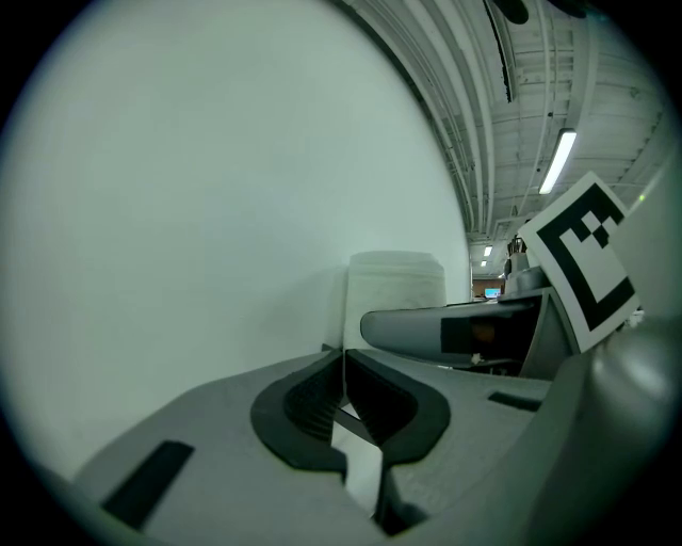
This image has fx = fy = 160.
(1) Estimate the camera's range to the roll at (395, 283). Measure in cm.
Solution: 12.7 centimetres
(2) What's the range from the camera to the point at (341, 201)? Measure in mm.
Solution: 185 millimetres
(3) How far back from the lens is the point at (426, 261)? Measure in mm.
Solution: 128 millimetres
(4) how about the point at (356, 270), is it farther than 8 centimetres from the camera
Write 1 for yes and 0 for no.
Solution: 1
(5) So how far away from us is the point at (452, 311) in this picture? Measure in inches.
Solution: 3.0 inches
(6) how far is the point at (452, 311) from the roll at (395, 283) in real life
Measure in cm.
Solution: 5.5 centimetres
